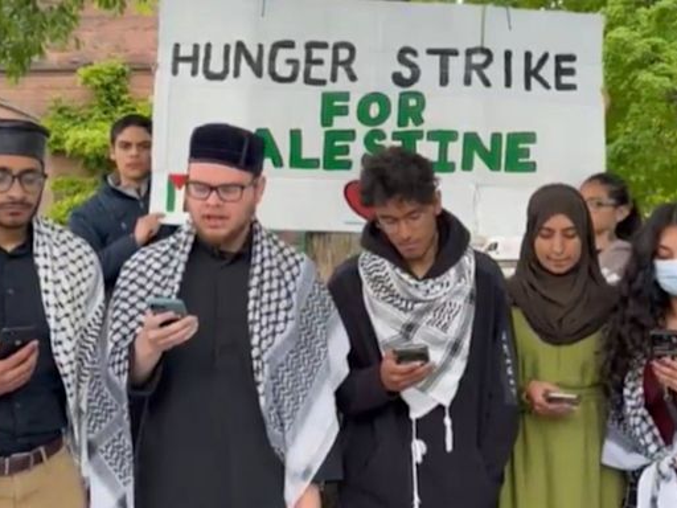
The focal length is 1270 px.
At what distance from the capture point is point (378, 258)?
418 cm

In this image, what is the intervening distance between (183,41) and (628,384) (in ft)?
8.12

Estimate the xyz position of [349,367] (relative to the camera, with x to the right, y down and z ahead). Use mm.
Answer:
(37, 368, 4133)

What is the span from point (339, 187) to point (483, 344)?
1.51 metres

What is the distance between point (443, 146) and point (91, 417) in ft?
7.69

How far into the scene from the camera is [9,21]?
6368 mm

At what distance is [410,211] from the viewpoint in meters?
4.09

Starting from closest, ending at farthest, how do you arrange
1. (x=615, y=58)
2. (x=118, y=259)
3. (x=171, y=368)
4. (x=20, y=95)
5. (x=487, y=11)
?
(x=171, y=368), (x=118, y=259), (x=487, y=11), (x=615, y=58), (x=20, y=95)

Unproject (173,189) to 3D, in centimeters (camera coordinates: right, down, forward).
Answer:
(-69, -27, 529)

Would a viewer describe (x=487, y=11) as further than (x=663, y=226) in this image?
Yes

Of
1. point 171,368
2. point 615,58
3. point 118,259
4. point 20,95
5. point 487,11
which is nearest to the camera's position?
point 171,368

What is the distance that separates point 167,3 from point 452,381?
7.54 ft

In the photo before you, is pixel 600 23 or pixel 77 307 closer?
pixel 77 307

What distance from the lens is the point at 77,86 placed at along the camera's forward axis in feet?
65.4

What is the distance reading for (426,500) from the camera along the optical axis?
13.5 ft

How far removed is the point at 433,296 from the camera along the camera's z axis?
13.5 feet

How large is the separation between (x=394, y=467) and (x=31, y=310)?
4.16 ft

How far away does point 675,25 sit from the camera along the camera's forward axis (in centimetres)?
971

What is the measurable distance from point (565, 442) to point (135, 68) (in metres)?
16.5

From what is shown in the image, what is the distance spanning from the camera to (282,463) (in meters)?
3.76

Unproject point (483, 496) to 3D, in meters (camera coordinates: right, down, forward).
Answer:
(0.47, 0.79, 4.12)

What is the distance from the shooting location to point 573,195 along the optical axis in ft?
14.3

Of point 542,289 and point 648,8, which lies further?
point 648,8
